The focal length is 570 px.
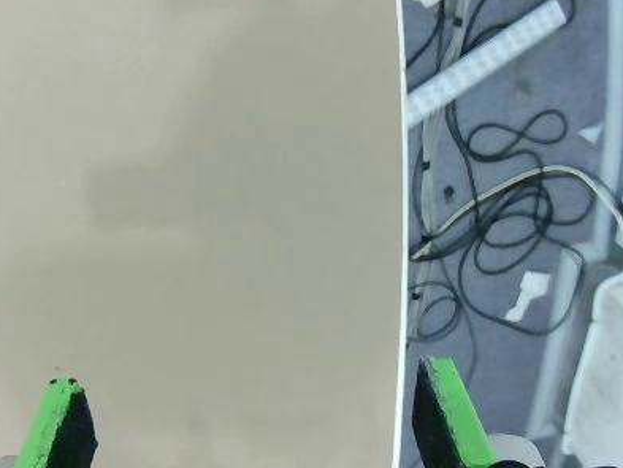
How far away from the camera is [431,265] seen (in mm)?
1352

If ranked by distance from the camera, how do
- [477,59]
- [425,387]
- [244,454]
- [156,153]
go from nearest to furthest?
[425,387] < [156,153] < [244,454] < [477,59]

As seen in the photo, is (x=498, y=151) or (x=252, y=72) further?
(x=498, y=151)

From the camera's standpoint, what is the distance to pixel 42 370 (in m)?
0.28

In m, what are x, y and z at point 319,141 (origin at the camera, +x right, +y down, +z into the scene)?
(0.004, -0.042, 0.263)

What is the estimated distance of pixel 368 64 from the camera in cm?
25.3

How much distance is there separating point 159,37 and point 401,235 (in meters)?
0.15

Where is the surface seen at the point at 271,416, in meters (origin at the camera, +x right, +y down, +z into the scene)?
(-0.022, 0.106, 0.323)

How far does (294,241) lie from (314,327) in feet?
0.17

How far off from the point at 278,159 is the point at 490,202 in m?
1.15

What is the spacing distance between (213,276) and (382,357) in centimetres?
11.1

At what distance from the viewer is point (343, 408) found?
333 millimetres

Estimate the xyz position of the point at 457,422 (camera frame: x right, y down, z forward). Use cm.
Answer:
(3.2, 4.1, 11.8)

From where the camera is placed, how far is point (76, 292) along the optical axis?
0.27 meters

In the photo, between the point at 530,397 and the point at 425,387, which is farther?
the point at 530,397

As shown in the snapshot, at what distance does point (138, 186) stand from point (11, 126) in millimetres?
65

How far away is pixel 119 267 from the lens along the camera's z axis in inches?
10.46

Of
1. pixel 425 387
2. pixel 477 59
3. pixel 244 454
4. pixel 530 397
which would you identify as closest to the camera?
pixel 425 387

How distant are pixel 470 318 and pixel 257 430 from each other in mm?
1202

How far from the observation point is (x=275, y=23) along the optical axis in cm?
23.7

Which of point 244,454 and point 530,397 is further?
point 530,397

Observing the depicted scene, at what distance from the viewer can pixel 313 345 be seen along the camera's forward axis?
1.011ft

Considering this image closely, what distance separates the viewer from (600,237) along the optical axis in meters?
1.43
